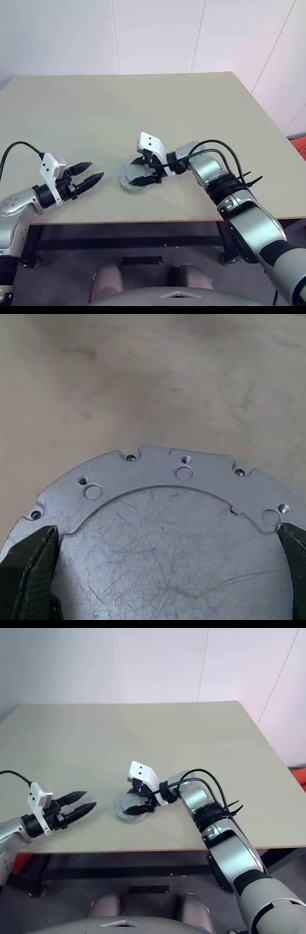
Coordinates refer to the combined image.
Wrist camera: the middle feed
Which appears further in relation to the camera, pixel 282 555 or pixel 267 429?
pixel 267 429

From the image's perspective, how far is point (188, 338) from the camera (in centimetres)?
19.4

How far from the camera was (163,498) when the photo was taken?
0.107m

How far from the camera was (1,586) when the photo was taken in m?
0.075

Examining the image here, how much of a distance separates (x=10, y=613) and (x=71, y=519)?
0.119 feet

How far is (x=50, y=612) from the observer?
0.298 feet

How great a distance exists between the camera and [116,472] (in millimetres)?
111

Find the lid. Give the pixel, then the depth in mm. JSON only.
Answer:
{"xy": [173, 595], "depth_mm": 94}

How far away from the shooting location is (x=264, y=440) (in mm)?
165

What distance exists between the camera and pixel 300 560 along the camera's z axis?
0.093 meters

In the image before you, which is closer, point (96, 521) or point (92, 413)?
point (96, 521)

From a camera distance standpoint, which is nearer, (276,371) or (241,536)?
(241,536)

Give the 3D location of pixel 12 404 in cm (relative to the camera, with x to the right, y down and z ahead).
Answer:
(-5.8, -2.6, 17.1)

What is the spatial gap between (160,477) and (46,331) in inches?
4.64

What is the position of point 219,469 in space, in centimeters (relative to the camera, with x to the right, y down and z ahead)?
(1.7, 0.1, 11.3)

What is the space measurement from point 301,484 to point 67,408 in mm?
94

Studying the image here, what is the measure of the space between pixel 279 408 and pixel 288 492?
0.070 m

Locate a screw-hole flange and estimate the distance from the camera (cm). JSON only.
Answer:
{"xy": [149, 466], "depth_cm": 11.2}

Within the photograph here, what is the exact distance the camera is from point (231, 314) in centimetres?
20.2
